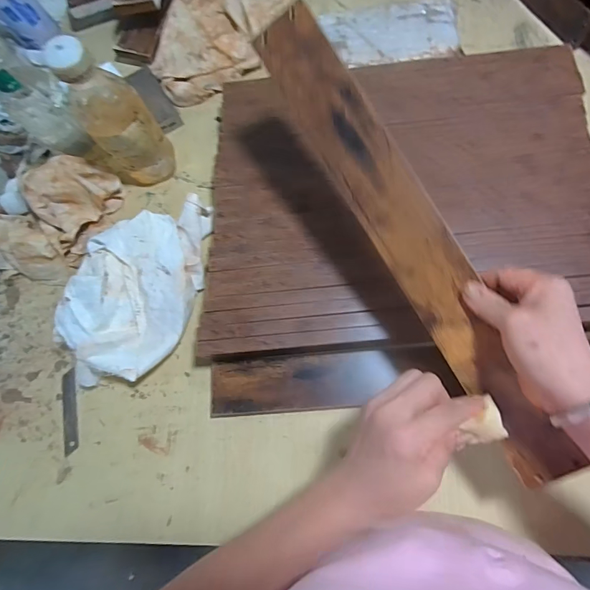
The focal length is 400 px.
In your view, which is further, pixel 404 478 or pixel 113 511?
pixel 113 511

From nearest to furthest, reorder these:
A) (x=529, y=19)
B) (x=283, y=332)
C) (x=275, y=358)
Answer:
(x=283, y=332), (x=275, y=358), (x=529, y=19)

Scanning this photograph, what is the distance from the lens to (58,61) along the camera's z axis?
398mm

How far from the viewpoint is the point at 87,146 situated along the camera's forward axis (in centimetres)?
57.7

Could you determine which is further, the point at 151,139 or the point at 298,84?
the point at 151,139

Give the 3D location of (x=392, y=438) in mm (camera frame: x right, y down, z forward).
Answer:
(72, 104, 292)

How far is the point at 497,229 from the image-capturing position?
44.2 centimetres

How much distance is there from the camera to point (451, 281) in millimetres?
332

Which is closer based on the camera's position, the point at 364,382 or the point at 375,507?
the point at 375,507

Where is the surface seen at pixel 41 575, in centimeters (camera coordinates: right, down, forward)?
(-84.2, 94.2, 146.8)

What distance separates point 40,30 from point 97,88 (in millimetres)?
350

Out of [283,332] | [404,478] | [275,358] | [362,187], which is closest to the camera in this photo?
[404,478]

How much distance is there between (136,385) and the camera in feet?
1.727

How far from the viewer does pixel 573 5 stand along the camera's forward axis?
52.2cm

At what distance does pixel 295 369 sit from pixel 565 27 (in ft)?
2.053

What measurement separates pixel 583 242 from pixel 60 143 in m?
0.662

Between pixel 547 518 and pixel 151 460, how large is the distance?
0.457 metres

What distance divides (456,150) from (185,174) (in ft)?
1.222

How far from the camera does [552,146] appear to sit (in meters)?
0.460

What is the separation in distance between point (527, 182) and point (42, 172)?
0.603m

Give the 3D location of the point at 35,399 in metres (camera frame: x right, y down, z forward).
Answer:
(-0.325, 0.131, 0.546)

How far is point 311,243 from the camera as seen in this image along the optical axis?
0.473m

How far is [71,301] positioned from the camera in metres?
0.495
